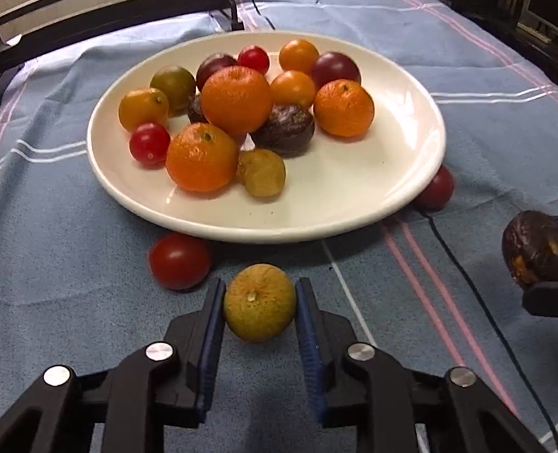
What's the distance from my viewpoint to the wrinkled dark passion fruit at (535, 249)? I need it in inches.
4.5
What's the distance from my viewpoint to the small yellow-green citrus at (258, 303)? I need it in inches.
4.2
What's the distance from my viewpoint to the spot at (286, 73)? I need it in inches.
9.1
